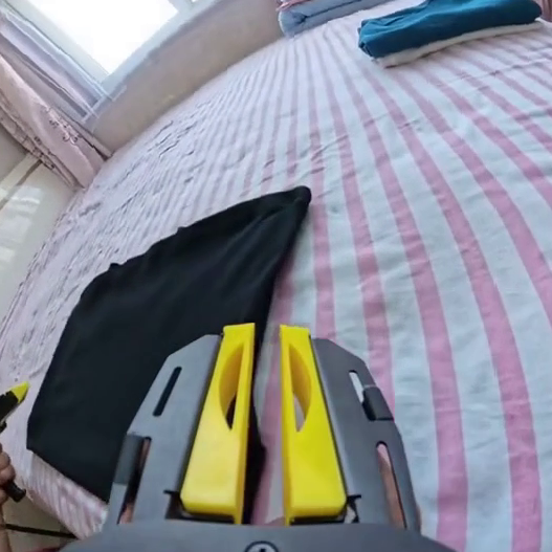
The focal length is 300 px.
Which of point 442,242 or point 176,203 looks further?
point 176,203

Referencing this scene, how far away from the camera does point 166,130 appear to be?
169.5 centimetres

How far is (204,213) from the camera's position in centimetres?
62.1

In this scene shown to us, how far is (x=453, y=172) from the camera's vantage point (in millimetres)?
309

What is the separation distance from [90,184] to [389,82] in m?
2.832

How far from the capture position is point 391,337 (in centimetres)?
24.9

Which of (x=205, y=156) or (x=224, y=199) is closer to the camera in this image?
(x=224, y=199)

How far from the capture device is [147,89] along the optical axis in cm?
228.3

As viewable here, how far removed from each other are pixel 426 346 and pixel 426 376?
1.08 inches

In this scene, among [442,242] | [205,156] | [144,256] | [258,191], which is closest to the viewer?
[442,242]

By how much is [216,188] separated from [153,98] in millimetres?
2417

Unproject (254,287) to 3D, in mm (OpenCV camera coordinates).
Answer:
(-25, 13, 342)

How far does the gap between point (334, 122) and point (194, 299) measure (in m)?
0.432

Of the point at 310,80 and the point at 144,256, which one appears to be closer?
the point at 144,256

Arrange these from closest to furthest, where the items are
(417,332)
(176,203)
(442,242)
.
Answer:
1. (417,332)
2. (442,242)
3. (176,203)

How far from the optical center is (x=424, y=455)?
0.560 feet

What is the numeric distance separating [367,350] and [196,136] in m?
1.133

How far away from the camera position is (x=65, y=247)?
63.65 inches

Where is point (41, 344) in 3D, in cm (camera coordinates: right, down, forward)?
(-93.5, 22.7, 93.2)

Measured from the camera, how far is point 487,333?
7.89 inches

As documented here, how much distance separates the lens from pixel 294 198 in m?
0.407

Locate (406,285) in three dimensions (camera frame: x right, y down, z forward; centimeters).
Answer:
(12.5, 0.6, 27.0)

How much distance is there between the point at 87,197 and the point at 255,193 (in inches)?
91.27
